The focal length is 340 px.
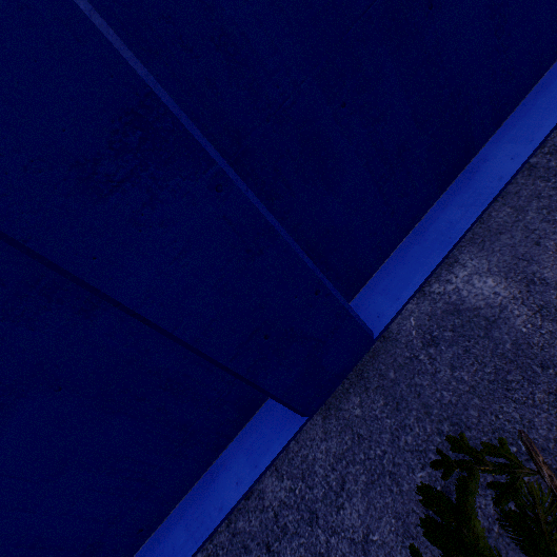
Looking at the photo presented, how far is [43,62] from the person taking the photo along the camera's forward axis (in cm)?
138

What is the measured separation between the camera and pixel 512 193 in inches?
123

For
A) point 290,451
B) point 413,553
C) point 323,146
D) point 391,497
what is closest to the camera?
point 413,553

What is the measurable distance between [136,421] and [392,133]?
3215 millimetres

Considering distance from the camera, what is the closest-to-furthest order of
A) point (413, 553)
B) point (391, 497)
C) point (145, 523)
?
point (413, 553) < point (391, 497) < point (145, 523)

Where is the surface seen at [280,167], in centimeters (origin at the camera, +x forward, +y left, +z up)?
(256, -2, 81)

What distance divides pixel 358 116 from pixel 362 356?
6.58 feet

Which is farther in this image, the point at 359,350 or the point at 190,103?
the point at 359,350

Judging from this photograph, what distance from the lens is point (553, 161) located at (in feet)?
10.0

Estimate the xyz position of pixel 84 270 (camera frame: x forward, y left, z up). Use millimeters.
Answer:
(1679, 955, 37)

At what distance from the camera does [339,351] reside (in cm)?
283

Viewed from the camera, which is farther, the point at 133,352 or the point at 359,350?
the point at 359,350

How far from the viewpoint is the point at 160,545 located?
3047 millimetres

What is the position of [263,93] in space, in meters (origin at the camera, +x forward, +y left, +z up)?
(2.32, 0.10, 1.22)

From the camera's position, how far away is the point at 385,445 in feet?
8.03

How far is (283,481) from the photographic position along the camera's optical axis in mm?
2755

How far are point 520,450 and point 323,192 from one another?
224 cm

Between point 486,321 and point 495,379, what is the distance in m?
0.47

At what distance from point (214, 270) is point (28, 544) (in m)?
2.74

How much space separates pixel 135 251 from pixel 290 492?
2264 millimetres

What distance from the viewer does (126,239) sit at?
1.73m

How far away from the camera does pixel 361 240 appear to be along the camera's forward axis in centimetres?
321
